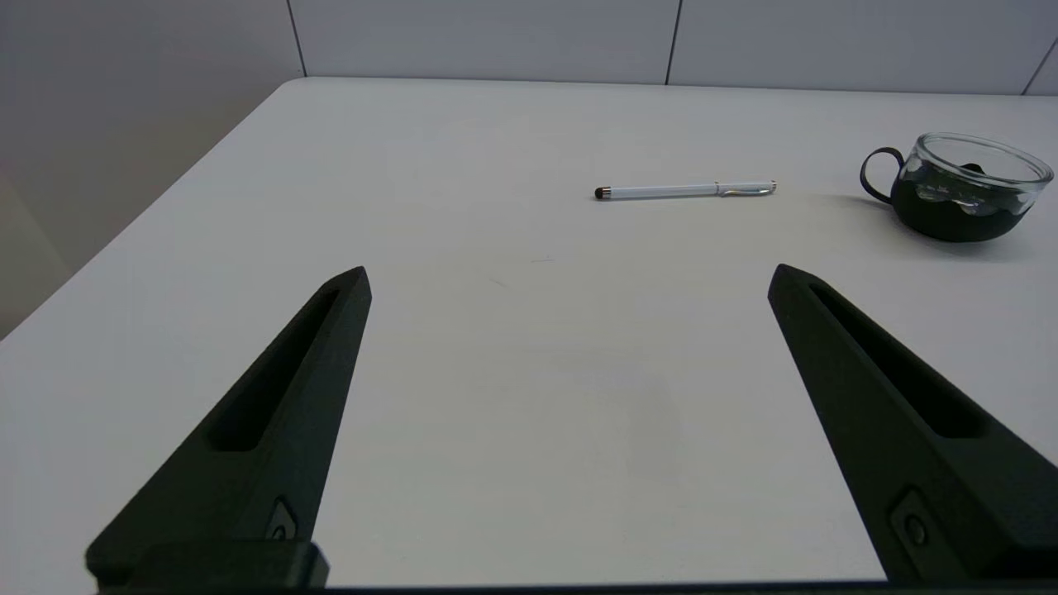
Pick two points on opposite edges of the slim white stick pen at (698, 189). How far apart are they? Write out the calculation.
Real span ~ 14.0 cm
Edge pixels: (594, 192), (775, 187)
Span in pixels = sqrt((775 - 594)**2 + (192 - 187)**2) = 181 px
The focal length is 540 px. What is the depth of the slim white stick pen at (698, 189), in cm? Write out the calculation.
Distance from the camera = focal length * real span / span in pixels = 540 * 14.0 / 181 = 41.8 cm
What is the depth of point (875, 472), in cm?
8.6
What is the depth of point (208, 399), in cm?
24.2
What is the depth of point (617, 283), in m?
0.314
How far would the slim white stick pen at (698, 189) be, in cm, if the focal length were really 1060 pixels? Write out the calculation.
Distance from the camera = focal length * real span / span in pixels = 1060 * 14.0 / 181 = 82.0 cm
